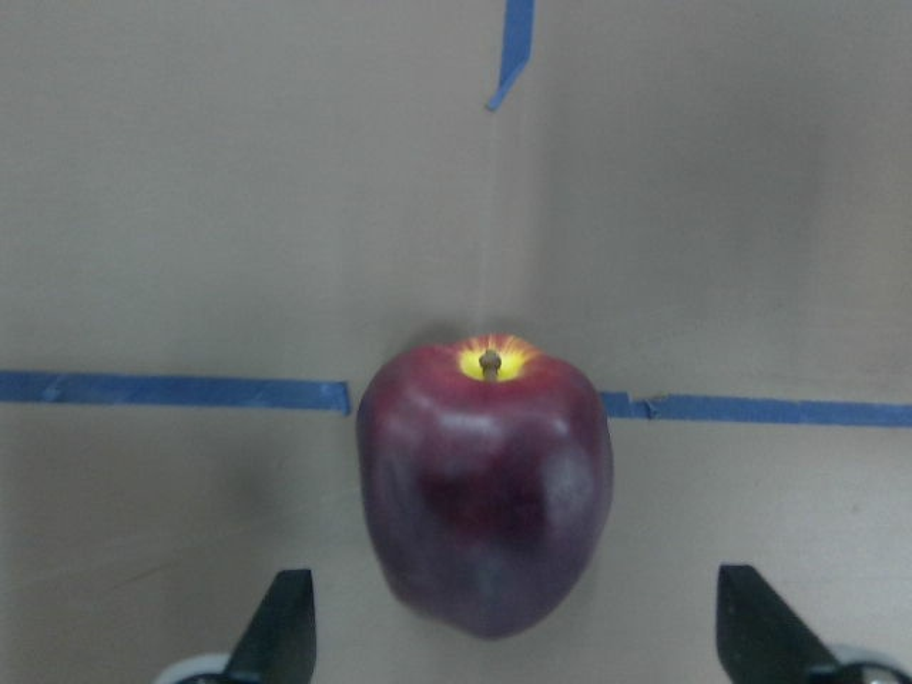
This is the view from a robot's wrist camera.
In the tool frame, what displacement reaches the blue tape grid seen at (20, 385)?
Left by 14.6 centimeters, up by 4.0 centimeters, forward by 4.3 centimeters.

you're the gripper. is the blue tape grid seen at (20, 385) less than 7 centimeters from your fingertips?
No.

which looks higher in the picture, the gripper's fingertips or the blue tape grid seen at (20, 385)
The blue tape grid seen at (20, 385).

